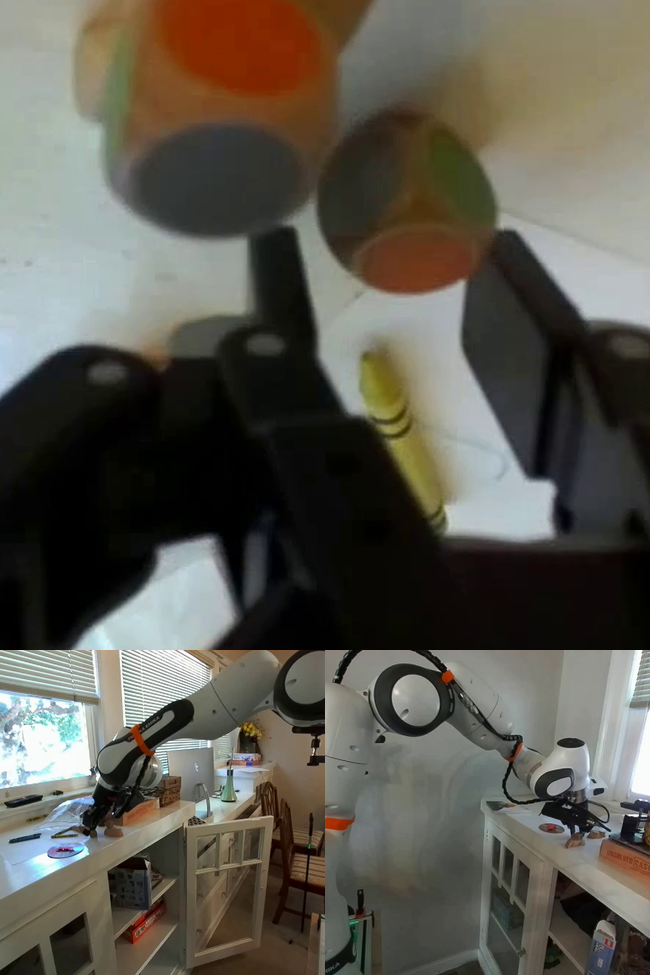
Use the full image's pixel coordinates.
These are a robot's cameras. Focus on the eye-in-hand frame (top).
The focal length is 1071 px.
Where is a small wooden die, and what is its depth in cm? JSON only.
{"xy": [405, 202], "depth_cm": 13.8}
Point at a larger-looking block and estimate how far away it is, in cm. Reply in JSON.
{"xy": [225, 123], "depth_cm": 9.2}
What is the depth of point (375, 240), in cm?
13.9
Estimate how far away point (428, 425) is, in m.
0.226
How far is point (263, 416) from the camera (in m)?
0.107
